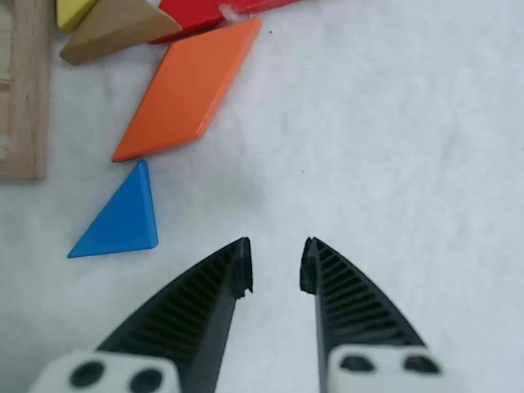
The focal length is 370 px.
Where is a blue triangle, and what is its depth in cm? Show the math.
Position in the image: (124, 222)
Edge pixels: (104, 207), (156, 247)
Size in pixels = √((156 − 104)² + (247 − 207)²) = 66 px
Real size ≈ 2.6 cm
Depth = focal length × real size ÷ size in pixels = 370 × 2.6 ÷ 66 = 14.6 cm
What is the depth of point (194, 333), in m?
0.08
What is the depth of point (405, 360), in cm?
7.6
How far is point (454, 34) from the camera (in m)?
0.15
